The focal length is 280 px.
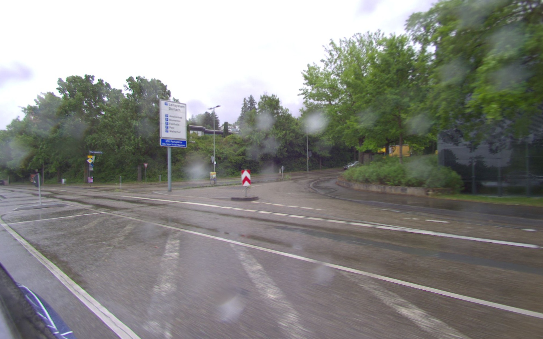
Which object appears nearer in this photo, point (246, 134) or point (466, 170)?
point (466, 170)

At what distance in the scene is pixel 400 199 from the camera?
13.0 m

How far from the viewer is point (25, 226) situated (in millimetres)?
8396

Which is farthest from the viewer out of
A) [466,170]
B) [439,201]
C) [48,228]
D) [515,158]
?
[466,170]

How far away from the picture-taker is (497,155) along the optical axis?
17.3 m

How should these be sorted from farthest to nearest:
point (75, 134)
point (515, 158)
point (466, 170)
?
point (75, 134) → point (466, 170) → point (515, 158)

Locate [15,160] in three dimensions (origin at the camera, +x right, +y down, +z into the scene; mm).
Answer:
(-52499, -1722, 58955)

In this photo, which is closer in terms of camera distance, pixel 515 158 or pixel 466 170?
pixel 515 158

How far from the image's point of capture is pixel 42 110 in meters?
43.1

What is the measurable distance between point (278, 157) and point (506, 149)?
110 feet

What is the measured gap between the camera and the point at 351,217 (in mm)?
8592

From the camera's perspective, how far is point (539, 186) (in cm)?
1617

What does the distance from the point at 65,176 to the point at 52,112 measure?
892 inches

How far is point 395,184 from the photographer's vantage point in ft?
52.4

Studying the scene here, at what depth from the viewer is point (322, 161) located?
56474 mm

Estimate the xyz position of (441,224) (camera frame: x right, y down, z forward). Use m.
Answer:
(4.47, 1.41, 7.26)

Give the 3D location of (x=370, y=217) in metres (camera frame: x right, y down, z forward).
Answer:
(3.09, 1.43, 8.40)

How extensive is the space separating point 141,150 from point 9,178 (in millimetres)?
59965

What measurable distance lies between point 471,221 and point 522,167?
12604 mm

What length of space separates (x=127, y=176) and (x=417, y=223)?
151 ft

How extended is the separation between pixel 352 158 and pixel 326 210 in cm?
5640

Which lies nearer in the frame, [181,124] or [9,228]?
[9,228]

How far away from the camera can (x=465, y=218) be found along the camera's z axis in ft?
28.6
